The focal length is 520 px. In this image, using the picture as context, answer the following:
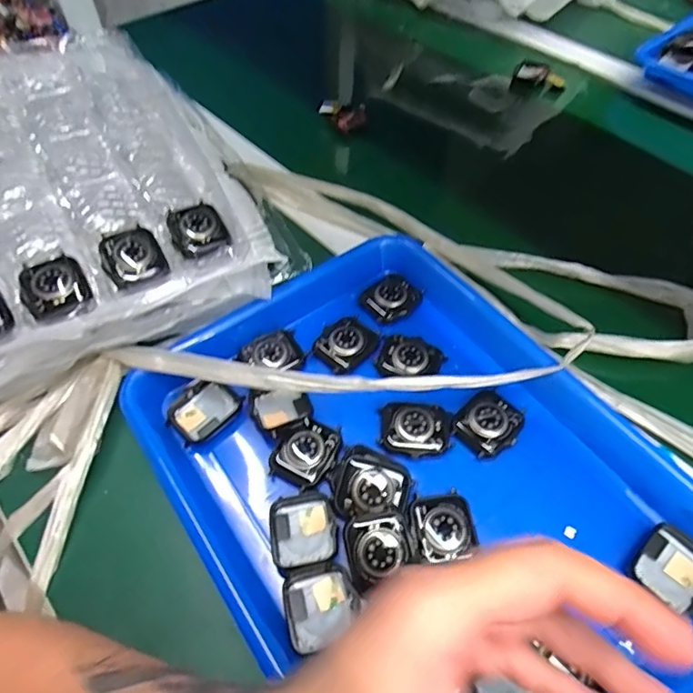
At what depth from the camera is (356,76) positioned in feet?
3.054

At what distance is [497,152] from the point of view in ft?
2.724

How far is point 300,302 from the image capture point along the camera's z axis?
0.394m

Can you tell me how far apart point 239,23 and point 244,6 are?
1.09 inches

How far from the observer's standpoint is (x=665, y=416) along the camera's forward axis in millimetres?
349

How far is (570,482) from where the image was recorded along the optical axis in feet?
1.066

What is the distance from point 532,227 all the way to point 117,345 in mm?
814

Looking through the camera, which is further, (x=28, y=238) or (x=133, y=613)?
(x=28, y=238)

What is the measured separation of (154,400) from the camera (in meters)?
0.348

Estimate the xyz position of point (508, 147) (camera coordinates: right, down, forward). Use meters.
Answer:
(0.261, -0.319, 0.829)

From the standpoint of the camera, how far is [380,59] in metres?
0.833

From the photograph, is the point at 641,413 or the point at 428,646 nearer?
the point at 428,646

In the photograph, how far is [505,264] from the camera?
426 mm

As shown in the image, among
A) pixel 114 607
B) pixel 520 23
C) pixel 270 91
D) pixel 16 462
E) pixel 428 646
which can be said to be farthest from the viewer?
pixel 270 91

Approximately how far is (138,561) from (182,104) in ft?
1.164

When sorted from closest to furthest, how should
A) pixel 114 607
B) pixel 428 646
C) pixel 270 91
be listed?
pixel 428 646
pixel 114 607
pixel 270 91

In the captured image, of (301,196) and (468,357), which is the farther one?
(301,196)

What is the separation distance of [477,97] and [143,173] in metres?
0.549

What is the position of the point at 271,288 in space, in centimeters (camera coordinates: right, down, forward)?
(-5.5, -4.3, 38.0)

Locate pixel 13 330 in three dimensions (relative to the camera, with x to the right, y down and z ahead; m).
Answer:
(-0.204, -0.010, 0.317)

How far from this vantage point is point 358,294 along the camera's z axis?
0.407 m

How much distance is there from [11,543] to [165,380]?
0.132m

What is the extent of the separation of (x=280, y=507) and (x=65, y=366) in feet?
0.571
